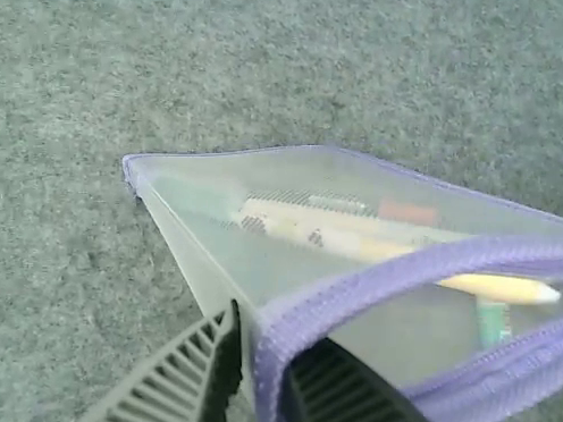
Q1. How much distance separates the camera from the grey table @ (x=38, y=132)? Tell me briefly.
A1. From the lens, the grey table @ (x=38, y=132) is about 286 millimetres away.

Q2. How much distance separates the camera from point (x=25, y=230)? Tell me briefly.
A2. From the lens, point (x=25, y=230) is about 269 millimetres away.

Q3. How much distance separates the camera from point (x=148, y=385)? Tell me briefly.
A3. From the lens, point (x=148, y=385) is about 98 millimetres away.

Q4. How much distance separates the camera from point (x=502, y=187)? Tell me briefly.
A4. From the lens, point (x=502, y=187) is about 366 millimetres away.

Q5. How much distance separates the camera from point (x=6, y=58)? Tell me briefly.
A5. From the lens, point (x=6, y=58) is about 293 millimetres away.

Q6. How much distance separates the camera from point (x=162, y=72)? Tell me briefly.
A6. From the lens, point (x=162, y=72) is about 318 millimetres away.

